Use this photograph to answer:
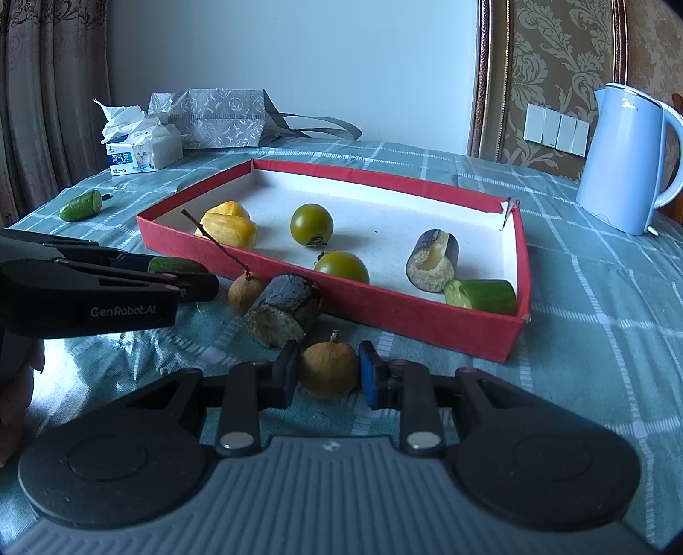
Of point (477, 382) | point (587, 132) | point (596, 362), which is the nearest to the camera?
point (477, 382)

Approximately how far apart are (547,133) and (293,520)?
81.4cm

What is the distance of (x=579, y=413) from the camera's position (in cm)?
12.7

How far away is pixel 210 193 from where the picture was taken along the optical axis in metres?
0.334

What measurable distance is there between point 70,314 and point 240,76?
908 millimetres

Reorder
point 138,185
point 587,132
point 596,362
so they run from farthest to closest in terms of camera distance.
point 587,132 → point 138,185 → point 596,362

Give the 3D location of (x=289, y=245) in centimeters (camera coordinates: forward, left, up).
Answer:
(26.8, 3.4, 2.2)

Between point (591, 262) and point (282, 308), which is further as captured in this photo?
point (591, 262)

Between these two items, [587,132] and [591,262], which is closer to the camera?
[591,262]

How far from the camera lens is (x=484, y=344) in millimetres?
160

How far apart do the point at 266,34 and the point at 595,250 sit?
890 mm

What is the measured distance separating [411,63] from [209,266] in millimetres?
705

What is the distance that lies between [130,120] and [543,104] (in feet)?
2.868

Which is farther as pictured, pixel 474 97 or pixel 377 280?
pixel 474 97

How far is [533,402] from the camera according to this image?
2.49 inches

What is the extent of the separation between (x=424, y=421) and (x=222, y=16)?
104.6 centimetres

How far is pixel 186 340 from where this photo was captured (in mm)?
177

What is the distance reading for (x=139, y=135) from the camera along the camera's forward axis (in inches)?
18.24

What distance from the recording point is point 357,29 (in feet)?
2.040

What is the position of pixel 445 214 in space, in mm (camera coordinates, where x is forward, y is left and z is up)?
(314, -121, 60)

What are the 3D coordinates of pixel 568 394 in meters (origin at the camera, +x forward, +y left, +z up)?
(0.139, -0.142, -0.073)

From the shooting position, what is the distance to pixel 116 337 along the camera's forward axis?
0.174 metres

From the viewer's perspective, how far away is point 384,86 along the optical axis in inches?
27.04
